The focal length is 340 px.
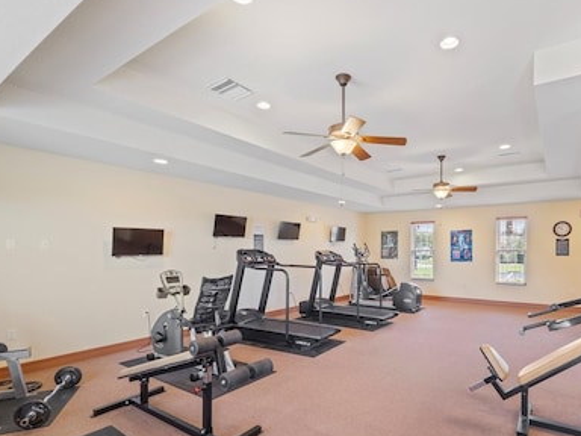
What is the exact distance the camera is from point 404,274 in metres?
9.55

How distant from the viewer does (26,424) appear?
289 centimetres

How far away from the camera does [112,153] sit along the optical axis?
484 cm

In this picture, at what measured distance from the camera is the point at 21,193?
186 inches

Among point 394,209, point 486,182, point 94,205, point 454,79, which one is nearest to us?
point 454,79

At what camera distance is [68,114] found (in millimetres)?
4114

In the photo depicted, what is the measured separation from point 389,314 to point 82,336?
4.90 metres

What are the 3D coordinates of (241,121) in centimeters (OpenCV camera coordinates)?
(-58, -126, 501)

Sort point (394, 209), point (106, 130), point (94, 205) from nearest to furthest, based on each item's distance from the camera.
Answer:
point (106, 130) → point (94, 205) → point (394, 209)

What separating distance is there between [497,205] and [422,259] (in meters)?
2.47

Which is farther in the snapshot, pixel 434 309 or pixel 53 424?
pixel 434 309

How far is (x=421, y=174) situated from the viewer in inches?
309

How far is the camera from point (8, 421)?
10.2 ft

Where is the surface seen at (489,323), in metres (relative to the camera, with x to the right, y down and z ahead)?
(3.95, 2.08, 5.94)

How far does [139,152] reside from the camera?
15.4 feet

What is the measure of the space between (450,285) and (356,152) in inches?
242

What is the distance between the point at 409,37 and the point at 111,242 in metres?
4.66

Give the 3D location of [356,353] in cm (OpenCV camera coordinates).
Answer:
(96, 190, 446)

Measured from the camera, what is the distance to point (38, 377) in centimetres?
428

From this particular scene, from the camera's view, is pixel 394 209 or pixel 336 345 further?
pixel 394 209

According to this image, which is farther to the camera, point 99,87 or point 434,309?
point 434,309

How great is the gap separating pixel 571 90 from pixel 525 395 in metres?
2.65

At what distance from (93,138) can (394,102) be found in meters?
3.46
